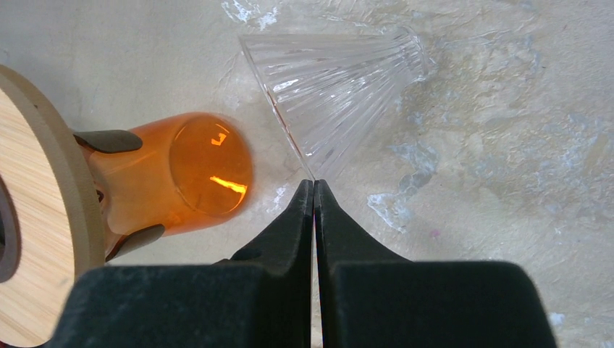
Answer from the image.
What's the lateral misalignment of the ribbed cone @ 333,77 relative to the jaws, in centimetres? 1.5 centimeters right or so.
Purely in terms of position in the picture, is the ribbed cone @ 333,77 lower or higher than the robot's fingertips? The ribbed cone @ 333,77 is higher in the picture.
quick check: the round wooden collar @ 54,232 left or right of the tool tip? Left, I think.
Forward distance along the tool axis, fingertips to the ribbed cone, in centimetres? Approx. 10.2 centimeters.
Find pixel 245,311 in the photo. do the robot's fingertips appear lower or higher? The robot's fingertips are higher in the photo.
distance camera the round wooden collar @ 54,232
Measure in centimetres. 10.7 centimeters.
